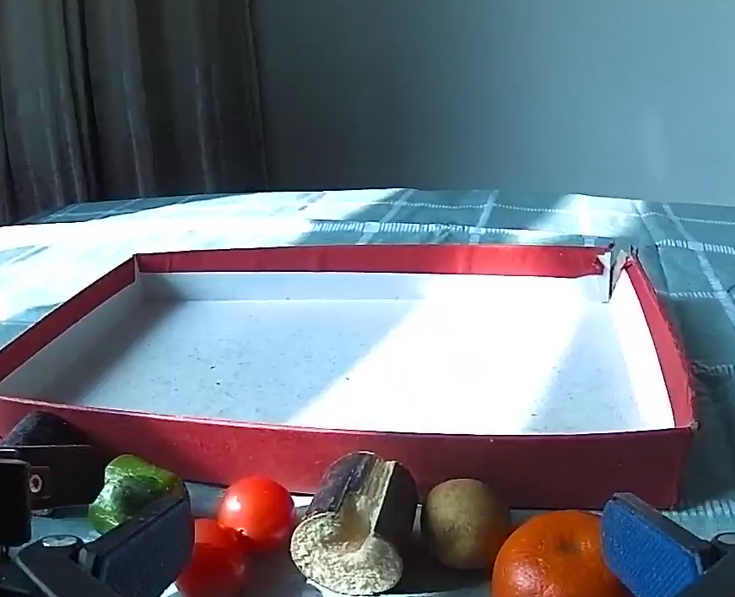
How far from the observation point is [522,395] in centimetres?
27.9

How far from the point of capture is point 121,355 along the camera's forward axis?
0.345 m

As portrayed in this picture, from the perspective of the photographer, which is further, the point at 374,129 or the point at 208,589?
the point at 374,129

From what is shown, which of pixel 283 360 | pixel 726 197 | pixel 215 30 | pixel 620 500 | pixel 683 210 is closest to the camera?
pixel 620 500

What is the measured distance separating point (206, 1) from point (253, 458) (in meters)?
1.283

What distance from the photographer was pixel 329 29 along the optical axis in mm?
1250

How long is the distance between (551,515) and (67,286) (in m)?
0.431

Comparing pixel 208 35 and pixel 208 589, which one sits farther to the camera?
pixel 208 35

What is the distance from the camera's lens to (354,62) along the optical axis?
49.11 inches

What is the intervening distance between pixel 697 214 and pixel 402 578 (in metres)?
0.520

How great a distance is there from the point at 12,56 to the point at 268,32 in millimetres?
616

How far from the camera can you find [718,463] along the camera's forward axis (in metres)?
0.216

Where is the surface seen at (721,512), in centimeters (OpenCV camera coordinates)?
(12.6, 7.5, 19.0)

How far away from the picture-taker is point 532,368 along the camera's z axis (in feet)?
0.981

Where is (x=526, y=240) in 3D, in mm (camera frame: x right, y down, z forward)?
(125, -47, 487)

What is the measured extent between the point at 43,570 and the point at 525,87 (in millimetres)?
1150

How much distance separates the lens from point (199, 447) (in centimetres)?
22.5

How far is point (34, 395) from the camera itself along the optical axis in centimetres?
30.2

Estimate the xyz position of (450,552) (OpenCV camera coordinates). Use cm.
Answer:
(2.5, 7.7, 17.9)

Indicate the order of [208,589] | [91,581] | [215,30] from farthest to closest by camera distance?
[215,30] > [208,589] > [91,581]

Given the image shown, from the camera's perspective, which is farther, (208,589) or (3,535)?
(208,589)

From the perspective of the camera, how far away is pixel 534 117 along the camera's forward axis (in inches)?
43.31

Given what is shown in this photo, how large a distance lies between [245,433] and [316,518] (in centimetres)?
5.3
